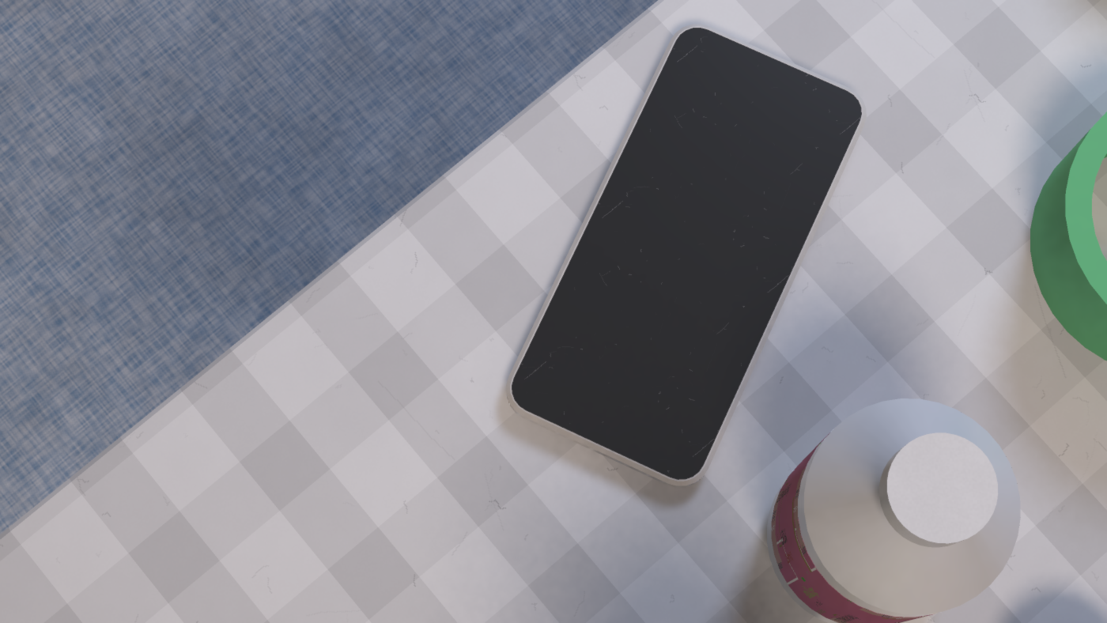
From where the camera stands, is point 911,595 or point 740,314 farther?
point 740,314

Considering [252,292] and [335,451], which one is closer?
[335,451]

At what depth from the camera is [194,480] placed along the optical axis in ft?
2.15

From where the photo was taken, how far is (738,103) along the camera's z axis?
0.67 meters

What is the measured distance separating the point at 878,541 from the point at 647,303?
0.16 metres

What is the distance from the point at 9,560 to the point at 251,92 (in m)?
0.94

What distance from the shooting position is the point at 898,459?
0.51 metres

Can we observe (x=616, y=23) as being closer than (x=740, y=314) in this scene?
No

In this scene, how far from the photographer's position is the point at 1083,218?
622 mm

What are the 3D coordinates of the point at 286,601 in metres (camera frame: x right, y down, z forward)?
(-0.092, 0.100, 0.645)

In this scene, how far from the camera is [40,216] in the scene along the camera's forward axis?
5.016 feet

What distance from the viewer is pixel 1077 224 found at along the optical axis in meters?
0.62

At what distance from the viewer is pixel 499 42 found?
1558 mm

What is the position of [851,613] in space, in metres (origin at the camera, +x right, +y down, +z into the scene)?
(0.093, 0.094, 0.584)

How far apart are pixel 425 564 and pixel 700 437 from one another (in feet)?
0.34

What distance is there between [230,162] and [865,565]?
1.08 meters

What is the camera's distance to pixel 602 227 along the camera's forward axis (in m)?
0.66
